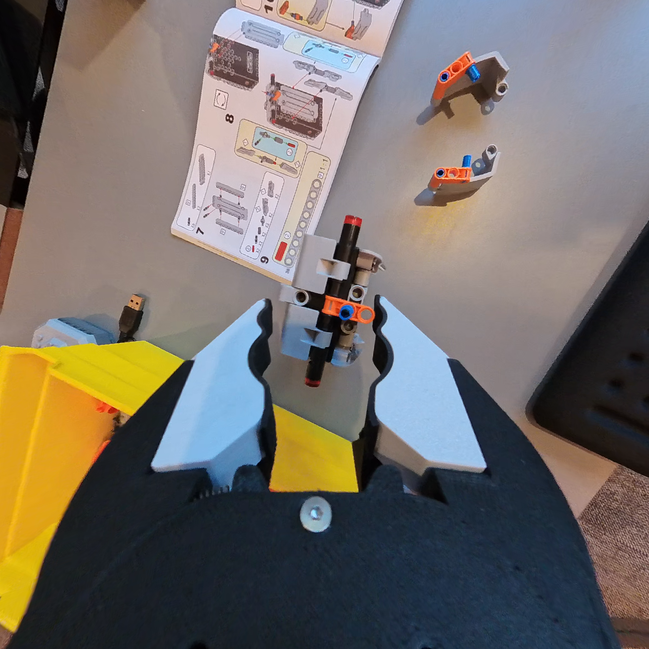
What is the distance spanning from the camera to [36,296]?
28.5 cm

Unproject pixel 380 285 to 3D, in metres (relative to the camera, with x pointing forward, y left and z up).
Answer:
(0.226, -0.046, 0.033)

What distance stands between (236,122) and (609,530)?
1.451 m

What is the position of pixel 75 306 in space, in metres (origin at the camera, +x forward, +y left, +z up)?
(0.278, 0.254, 0.019)

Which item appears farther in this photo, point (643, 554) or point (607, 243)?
point (643, 554)

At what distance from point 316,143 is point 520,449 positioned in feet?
0.749

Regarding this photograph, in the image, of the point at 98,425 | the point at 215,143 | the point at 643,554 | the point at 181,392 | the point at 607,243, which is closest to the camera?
the point at 181,392

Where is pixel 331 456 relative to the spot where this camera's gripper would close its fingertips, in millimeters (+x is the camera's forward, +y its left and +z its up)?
(53, -6, -114)

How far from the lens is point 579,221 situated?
196mm

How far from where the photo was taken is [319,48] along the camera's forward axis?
0.648ft

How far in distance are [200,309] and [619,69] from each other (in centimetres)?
35.6

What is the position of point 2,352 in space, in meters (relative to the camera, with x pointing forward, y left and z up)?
(0.169, 0.200, -0.017)

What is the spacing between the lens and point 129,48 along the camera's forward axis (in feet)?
0.768

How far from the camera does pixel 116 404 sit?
0.527ft

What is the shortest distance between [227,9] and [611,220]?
33.3 centimetres

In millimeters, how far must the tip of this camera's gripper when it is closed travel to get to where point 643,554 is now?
1454

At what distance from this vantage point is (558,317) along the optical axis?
20.6 cm

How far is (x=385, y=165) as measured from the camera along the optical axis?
213mm

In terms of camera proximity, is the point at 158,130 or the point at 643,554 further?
the point at 643,554

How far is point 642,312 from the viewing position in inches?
7.10

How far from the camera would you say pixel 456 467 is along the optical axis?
61 millimetres

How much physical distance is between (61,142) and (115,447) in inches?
13.43

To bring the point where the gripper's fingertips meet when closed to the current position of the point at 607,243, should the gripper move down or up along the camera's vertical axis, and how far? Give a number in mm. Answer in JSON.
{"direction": "up", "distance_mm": 44}

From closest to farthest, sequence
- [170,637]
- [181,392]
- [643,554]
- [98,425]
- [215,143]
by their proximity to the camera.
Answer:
[170,637] < [181,392] < [215,143] < [98,425] < [643,554]

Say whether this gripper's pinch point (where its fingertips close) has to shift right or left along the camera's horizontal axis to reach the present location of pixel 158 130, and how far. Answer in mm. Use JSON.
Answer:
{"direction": "left", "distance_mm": 146}

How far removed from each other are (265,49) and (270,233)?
12.9 centimetres

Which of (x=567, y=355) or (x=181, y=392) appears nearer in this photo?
(x=181, y=392)
